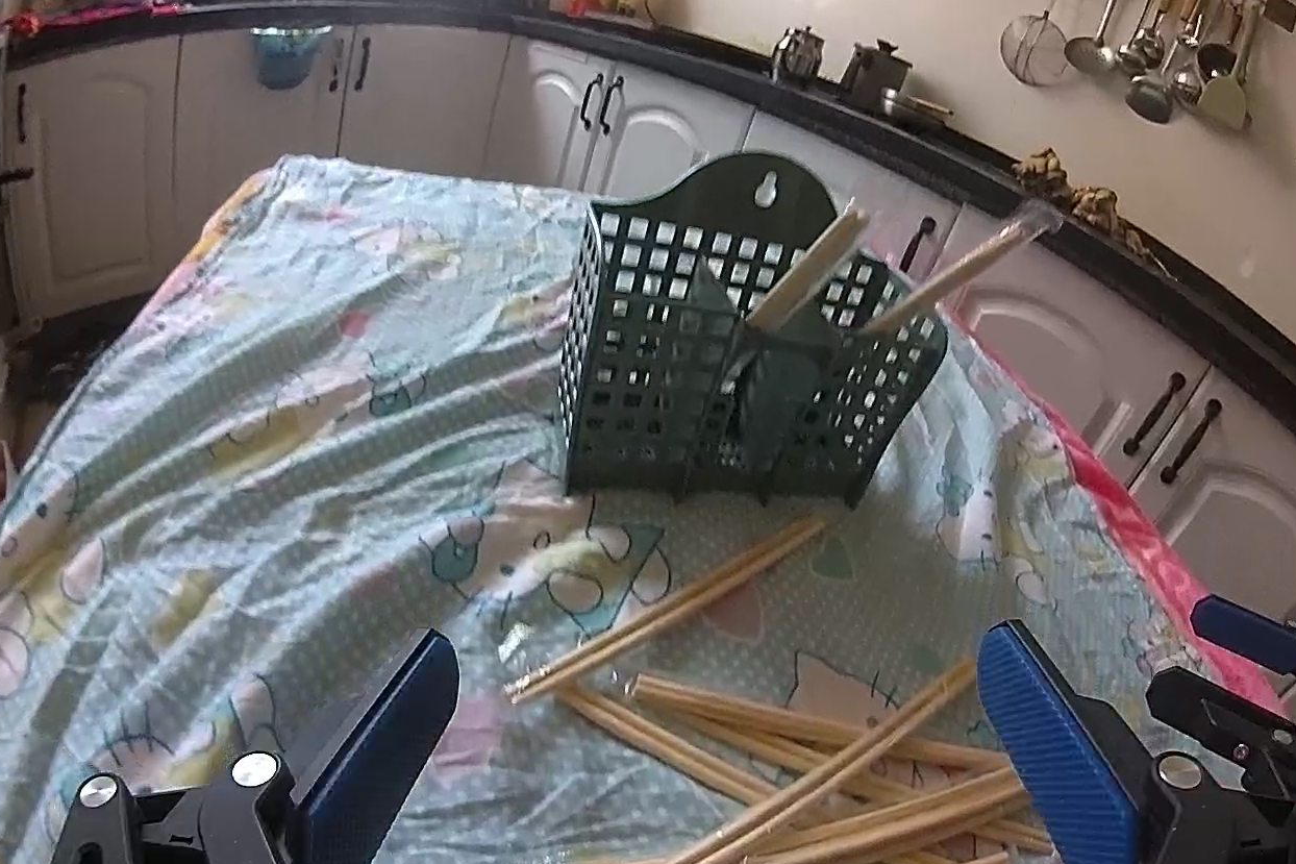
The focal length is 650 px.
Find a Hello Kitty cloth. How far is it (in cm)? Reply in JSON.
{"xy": [306, 465], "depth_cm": 25.6}
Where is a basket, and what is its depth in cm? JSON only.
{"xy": [677, 399], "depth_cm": 29.0}
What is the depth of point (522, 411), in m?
0.343
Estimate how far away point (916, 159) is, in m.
0.772
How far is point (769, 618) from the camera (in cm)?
28.0
